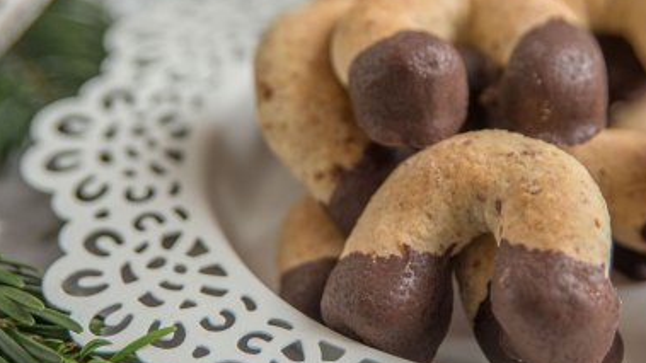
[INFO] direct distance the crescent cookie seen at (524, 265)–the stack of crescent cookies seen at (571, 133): 0.045 m
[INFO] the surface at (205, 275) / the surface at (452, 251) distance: 0.052 m
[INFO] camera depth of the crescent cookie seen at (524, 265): 0.402 m
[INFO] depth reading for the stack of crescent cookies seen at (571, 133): 0.439 m
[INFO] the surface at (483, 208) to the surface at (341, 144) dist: 0.047 m
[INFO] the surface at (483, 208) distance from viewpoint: 0.418 m
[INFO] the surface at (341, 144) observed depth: 0.453 m
